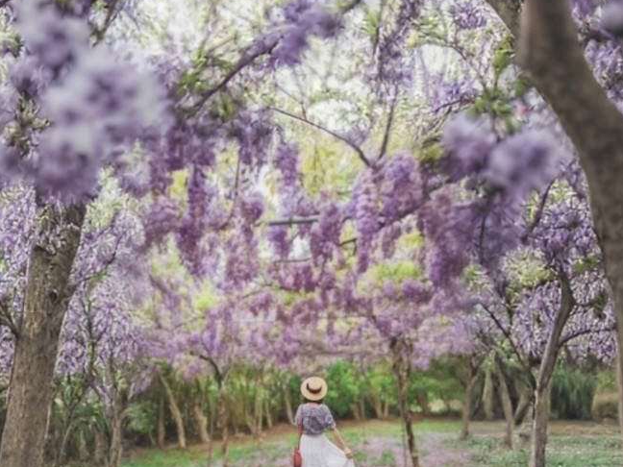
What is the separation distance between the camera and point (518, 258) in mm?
12438

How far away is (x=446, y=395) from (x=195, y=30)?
663 inches

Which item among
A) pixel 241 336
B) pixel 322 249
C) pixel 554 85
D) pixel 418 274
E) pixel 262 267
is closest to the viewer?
pixel 554 85

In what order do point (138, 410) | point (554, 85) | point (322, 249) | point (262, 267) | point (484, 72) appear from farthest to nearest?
1. point (138, 410)
2. point (262, 267)
3. point (484, 72)
4. point (322, 249)
5. point (554, 85)

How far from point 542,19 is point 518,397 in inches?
917

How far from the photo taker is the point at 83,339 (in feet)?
48.7

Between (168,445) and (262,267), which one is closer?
(262,267)

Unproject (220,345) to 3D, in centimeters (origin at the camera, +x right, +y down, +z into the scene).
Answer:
(-121, 149, 1646)

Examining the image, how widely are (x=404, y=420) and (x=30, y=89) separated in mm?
10044

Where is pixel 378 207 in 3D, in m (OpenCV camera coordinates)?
(0.31, -0.12, 5.71)

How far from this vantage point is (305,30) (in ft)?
18.6

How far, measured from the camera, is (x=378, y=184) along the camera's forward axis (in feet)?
18.8

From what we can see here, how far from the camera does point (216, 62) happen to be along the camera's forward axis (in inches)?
215

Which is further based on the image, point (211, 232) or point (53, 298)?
point (53, 298)

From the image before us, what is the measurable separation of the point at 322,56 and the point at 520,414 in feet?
47.0

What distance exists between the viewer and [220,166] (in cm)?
795

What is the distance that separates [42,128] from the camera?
5210mm

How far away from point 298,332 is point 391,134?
5901 mm

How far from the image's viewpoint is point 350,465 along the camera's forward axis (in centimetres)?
1104

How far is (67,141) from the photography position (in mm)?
3965

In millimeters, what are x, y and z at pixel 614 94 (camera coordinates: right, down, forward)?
(1726, -791, 7018)

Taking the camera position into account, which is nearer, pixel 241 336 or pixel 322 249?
pixel 322 249

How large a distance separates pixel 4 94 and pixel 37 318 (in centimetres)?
431
